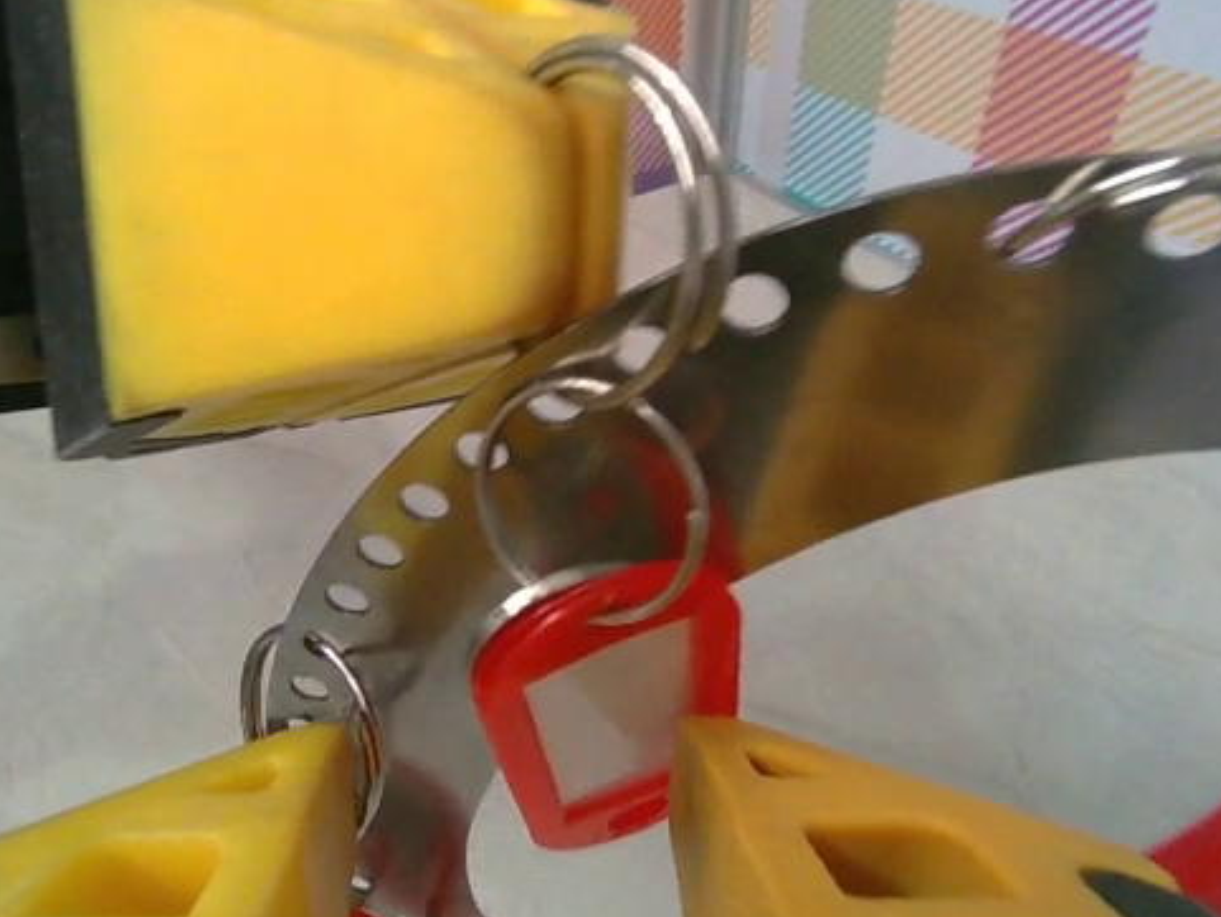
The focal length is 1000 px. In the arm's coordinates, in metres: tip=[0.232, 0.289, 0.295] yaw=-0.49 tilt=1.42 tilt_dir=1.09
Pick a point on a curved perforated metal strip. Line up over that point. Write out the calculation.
Curved perforated metal strip: at (913, 333)
Going straight down, the gripper lands at: (510, 776)
Offset right in the picture ≈ 0.029 m
Offset up in the picture ≈ 0.003 m
Picture right, in the arm's axes = (cos(yaw), sin(yaw)) = (cos(-0.49), sin(-0.49)) = (0.882, -0.471)
Picture up, in the arm's axes = (-sin(yaw), cos(yaw)) = (0.471, 0.882)
Move = offset right × picture right + offset up × picture up = 0.029 × (0.882, -0.471) + 0.003 × (0.471, 0.882) = (0.027, -0.011) m
Target = tip + move = (0.232, 0.289) + (0.027, -0.011) = (0.259, 0.278) m
Length of the move = √(0.027² + (-0.011)²) = 0.029 m
Already lined up (within 0.02 m)? 0.029 ≥ 0.02, so no
